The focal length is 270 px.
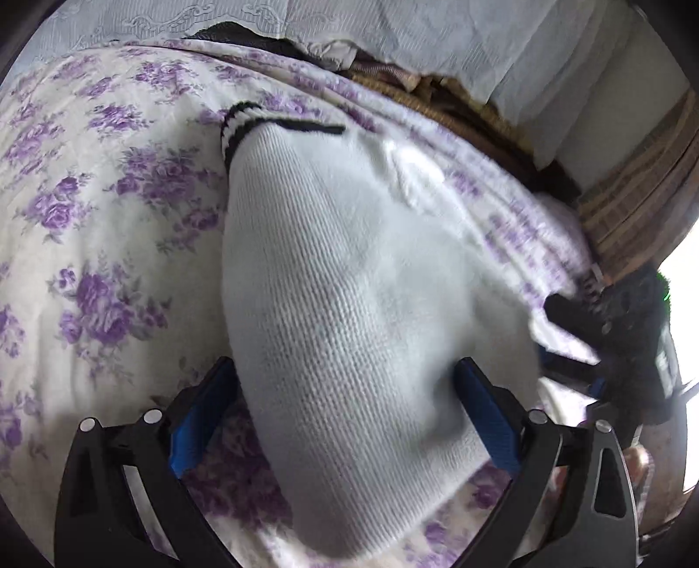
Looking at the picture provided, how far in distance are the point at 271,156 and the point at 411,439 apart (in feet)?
0.419

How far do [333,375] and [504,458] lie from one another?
2.44 inches

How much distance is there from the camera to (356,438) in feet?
0.224

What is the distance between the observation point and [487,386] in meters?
0.084

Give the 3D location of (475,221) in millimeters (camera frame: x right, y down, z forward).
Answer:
(153, -78, 287)

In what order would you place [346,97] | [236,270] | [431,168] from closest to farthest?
[236,270], [431,168], [346,97]

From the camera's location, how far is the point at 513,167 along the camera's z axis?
0.632 metres

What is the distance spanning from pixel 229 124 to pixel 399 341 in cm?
16.8

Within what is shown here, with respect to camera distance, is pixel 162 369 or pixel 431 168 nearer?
pixel 162 369

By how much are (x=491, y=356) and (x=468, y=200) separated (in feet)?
0.790

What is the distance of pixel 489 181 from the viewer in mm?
325

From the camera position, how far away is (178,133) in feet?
0.488

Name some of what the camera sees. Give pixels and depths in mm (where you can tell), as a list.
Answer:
- white knitted garment (350,306): 84 mm
- purple-flowered bedspread (88,219)
- woven mat (481,109): 479 mm

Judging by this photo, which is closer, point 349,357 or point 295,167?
point 349,357

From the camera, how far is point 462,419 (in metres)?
0.091

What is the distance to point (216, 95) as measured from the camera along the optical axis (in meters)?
0.187

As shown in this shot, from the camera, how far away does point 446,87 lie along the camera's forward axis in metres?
0.439

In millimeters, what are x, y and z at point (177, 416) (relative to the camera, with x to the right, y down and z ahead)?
(-54, 41, 66)
